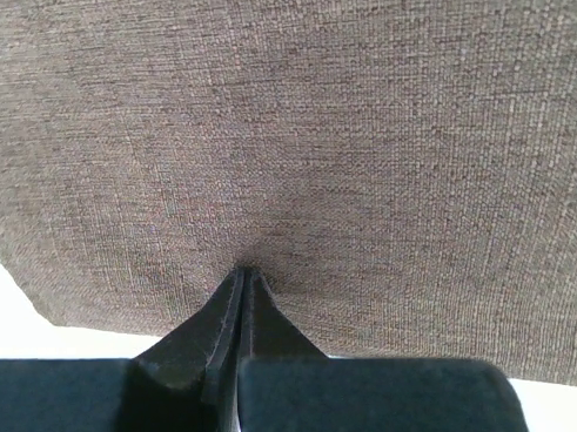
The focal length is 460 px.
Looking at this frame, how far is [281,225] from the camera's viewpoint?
133 millimetres

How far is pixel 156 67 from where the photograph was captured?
11.5 cm

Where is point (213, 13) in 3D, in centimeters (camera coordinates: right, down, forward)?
(-1.7, -4.6, 10.4)

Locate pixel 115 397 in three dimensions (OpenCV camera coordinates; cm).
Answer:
(-1.3, 1.3, 3.3)

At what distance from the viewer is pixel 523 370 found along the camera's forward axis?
0.457 ft

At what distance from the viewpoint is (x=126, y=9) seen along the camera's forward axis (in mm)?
109

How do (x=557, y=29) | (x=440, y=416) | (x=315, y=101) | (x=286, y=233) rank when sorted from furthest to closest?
(x=286, y=233)
(x=315, y=101)
(x=557, y=29)
(x=440, y=416)

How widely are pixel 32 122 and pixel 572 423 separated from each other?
197 mm

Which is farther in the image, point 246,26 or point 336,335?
point 336,335

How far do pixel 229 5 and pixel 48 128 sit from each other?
0.233 feet

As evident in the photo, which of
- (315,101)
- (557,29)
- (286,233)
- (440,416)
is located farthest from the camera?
(286,233)

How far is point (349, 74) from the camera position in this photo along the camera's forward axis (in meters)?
0.104

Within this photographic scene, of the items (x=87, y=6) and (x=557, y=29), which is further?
(x=87, y=6)

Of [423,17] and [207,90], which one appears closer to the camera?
[423,17]

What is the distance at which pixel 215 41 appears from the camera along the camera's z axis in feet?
0.354

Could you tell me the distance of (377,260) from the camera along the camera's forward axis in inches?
5.13

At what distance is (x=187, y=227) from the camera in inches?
5.63

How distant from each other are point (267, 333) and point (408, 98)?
0.060 meters

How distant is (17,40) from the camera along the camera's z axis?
0.121m

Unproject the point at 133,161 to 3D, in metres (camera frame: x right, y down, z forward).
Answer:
(-0.046, -0.016, 0.134)

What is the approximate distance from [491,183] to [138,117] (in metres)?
0.092

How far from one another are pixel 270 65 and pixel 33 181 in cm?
9.5

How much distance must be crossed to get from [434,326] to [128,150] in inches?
4.11
